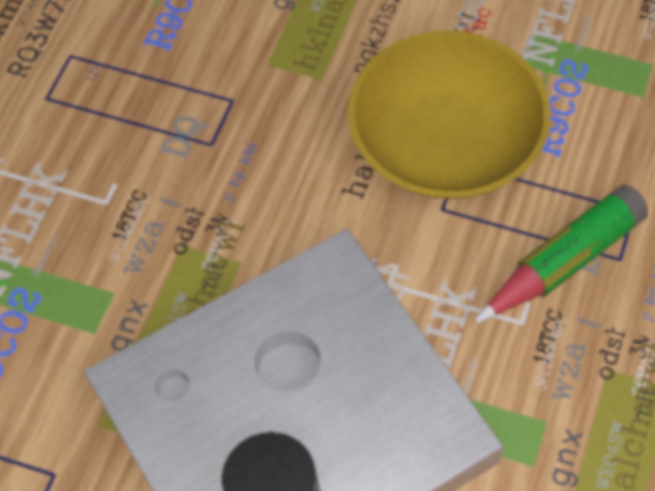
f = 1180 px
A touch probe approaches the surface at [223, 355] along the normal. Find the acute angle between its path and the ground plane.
Approx. 90 deg.
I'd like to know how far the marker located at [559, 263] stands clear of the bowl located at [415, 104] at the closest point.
Approx. 2.7cm.
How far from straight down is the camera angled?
Approx. 30 deg.
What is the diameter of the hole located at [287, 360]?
Approx. 2.5cm.
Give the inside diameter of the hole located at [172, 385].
Approx. 1.3cm.
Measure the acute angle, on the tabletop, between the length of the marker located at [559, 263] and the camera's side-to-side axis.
Approx. 38 deg.
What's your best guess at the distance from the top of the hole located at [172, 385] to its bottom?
Approx. 0.7cm.
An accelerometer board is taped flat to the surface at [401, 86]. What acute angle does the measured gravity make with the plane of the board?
Approx. 47 deg.
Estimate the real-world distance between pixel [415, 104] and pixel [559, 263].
Approx. 10.3cm.
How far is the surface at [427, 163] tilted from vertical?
Approx. 89 deg.
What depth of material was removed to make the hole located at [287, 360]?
Approx. 1.2cm.
